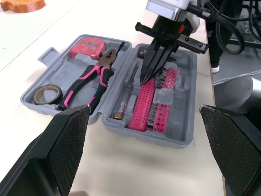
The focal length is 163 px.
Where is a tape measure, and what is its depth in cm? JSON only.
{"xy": [86, 47], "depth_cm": 31.8}
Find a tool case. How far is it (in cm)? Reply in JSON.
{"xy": [52, 77], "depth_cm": 27.7}
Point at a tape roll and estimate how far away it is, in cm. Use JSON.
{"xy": [45, 94], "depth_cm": 25.3}
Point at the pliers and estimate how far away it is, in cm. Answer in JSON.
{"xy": [81, 82], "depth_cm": 26.3}
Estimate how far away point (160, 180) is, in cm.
18.4
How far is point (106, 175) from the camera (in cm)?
18.7
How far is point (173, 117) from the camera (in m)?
0.233
